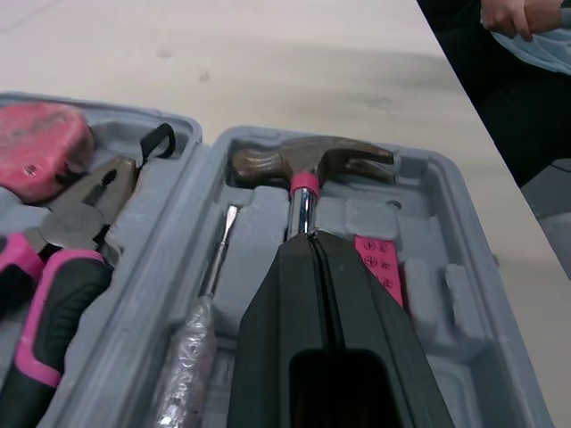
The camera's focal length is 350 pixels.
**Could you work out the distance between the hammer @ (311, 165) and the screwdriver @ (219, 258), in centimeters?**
6.1 cm

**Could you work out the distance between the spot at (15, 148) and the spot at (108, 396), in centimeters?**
11.6 cm

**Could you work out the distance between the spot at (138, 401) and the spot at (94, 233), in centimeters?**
6.4 cm

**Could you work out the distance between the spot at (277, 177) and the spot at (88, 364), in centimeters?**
10.3 cm

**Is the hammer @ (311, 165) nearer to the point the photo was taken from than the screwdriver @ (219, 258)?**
No

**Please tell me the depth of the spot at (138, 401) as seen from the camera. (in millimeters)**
89 mm

